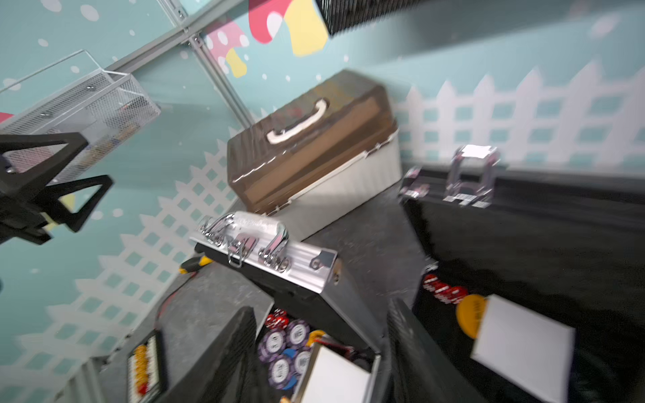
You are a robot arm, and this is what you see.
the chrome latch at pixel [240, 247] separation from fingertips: 0.150 m
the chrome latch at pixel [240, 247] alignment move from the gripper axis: left by 0.078 m and down by 0.055 m
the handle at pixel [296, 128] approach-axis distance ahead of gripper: 0.350 m
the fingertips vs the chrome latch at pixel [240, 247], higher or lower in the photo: lower
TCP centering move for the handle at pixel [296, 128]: left by 0.041 m and up by 0.008 m
